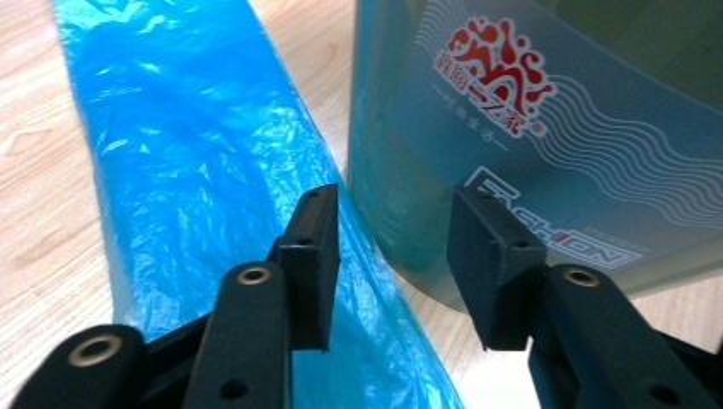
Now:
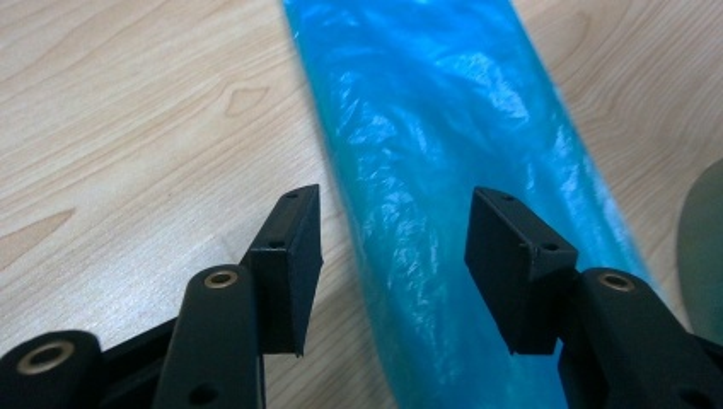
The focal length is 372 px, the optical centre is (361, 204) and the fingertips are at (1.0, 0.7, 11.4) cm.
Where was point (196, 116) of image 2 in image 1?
out of view
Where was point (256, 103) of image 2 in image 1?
[38, 142]
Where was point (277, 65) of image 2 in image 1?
[60, 112]
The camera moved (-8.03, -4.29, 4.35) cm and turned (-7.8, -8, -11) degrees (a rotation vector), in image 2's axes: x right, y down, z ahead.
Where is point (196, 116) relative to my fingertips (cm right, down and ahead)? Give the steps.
Match in image 1: out of view, so can't triangulate
Estimated depth ~ 14.7 cm
Right of the camera = (x - centre x) * depth / focal length = (196 - 361) * 14.7 / 372 = -6.5 cm
Down from the camera = (y - centre y) * depth / focal length = (116 - 204) * 14.7 / 372 = -3.5 cm
From the fingertips = (right, down, depth) - fingertips = (-6.5, -3.5, 14.7) - (1.0, 0.7, 11.4) = (-7.5, -4.2, 3.3) cm
Would closing now pinch that exact spot? no
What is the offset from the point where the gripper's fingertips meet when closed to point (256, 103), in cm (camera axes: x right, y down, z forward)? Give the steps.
Match in image 1: (38, 142)
Lens distortion: small
Without the rotation = (38, 142) rotated by (7.8, 8, 11) degrees = (129, 45)
Parallax in x = 129 - 256 = -127 px
Pixels from centre = 129 - 361 = -232 px
Depth = (focal length * move right - pixels from centre * move ahead) / parallax = (372 * (-8.03) - (-232) * 4.35) / (-127) = (-2987.16 - (-1009.2)) / (-127) = -1977.96 / (-127) = 15.6 cm
Right of the camera = (x - centre x) * depth / focal length = (256 - 361) * 15.6 / 372 = -4.4 cm
Down from the camera = (y - centre y) * depth / focal length = (103 - 204) * 15.6 / 372 = -4.2 cm
From the fingertips = (right, down, depth) - fingertips = (-4.4, -4.2, 15.6) - (1.0, 0.7, 11.4) = (-5.4, -4.9, 4.2) cm
Would closing now pinch that exact spot? no
